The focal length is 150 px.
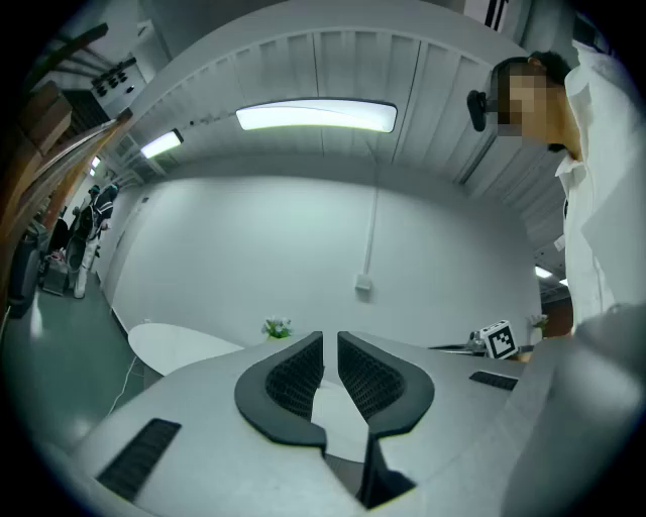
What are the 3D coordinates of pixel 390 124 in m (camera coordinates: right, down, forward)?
(0.423, -0.855, 0.750)

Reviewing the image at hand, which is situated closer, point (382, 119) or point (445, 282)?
point (382, 119)

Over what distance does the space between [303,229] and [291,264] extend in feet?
0.899

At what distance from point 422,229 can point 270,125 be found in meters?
1.415

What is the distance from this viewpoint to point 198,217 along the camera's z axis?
4.108ft

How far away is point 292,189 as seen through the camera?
127.1cm

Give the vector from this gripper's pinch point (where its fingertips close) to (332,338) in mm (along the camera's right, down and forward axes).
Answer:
(41, 416, 711)

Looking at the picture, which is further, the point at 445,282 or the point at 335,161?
the point at 335,161

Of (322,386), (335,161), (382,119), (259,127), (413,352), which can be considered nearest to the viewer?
(413,352)

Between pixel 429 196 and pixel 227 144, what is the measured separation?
232.7cm

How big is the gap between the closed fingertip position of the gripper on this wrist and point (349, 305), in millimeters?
825

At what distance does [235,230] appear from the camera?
1147 millimetres

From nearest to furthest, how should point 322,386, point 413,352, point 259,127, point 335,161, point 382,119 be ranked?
point 413,352 → point 322,386 → point 382,119 → point 259,127 → point 335,161

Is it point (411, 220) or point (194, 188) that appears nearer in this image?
point (411, 220)

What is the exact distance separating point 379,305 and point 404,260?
360 millimetres

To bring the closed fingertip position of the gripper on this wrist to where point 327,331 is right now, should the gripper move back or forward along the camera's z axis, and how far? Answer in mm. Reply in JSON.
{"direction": "forward", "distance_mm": 728}

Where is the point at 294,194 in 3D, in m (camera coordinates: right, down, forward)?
(-0.256, -0.544, 1.243)

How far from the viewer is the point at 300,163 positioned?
1.409 metres

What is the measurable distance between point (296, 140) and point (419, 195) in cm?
132.4

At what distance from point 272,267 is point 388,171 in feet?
4.458

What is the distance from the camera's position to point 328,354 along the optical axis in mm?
787

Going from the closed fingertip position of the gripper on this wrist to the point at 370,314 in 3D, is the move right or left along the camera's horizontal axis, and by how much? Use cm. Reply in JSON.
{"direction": "right", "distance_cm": 27.1}

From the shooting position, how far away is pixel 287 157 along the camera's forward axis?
1.474m

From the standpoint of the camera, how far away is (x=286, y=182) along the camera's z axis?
131.1 centimetres

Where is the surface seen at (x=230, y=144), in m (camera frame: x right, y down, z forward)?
(-1.145, -1.386, 1.447)

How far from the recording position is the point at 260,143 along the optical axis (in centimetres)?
142.2

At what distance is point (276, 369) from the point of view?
6.0 centimetres
